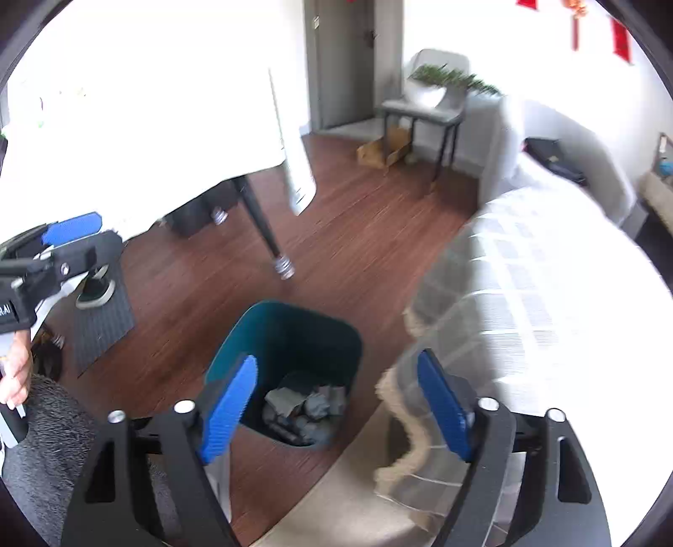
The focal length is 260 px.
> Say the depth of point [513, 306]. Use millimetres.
Approximately 145 millimetres
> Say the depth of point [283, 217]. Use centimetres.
Approximately 112.6 centimetres
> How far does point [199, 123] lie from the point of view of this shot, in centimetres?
Approximately 35.4 centimetres
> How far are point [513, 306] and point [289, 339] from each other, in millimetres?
Approximately 468 millimetres
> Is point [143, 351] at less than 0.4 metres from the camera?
No
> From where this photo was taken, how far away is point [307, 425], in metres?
Approximately 0.530 metres
